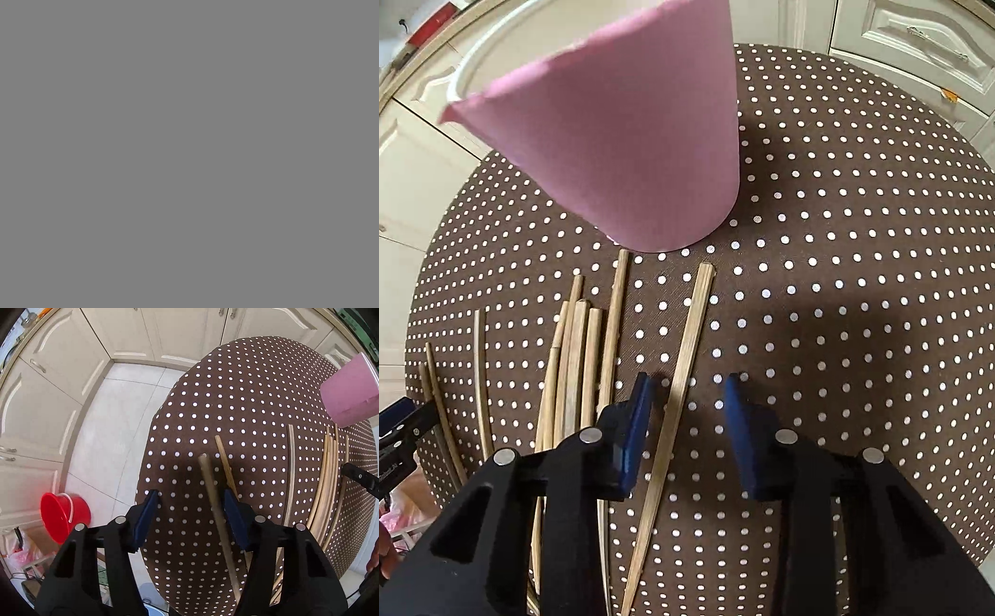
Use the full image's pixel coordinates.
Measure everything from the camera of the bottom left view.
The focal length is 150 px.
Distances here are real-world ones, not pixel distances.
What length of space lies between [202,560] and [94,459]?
3.117ft

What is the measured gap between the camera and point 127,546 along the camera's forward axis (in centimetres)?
5.9

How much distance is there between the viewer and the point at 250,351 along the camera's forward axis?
14.4 cm

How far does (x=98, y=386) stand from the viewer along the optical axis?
86.1cm

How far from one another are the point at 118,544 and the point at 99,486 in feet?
3.065

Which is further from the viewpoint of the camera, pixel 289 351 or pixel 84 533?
pixel 289 351

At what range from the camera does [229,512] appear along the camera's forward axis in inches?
3.84

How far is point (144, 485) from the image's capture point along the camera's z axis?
4.81 inches

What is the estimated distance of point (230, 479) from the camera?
12.3 centimetres

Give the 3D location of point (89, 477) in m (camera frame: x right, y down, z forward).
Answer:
(-0.668, 0.151, 0.795)

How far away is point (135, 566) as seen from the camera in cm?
69.4

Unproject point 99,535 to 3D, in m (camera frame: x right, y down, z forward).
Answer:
(-0.052, 0.046, 0.062)

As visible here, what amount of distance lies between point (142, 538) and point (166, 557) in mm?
63

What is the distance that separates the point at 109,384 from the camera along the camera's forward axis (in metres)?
0.883

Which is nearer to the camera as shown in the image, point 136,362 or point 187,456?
point 187,456

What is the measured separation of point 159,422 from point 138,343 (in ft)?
2.882

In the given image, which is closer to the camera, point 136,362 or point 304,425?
point 304,425
